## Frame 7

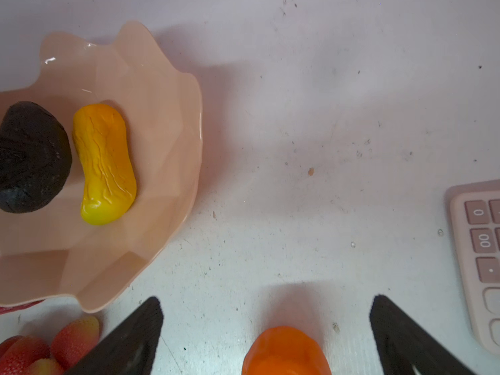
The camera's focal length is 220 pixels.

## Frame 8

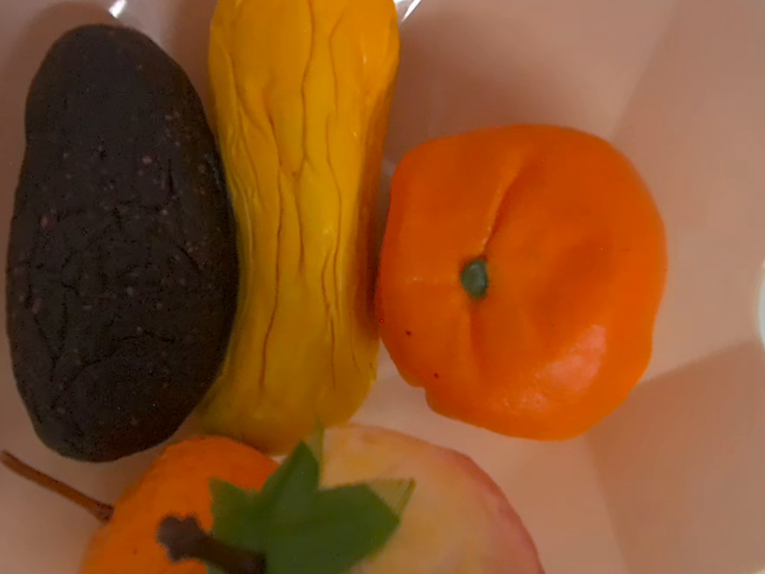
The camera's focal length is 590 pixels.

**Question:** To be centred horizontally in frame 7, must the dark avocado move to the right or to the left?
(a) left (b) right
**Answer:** b

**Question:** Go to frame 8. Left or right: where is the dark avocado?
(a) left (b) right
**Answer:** a

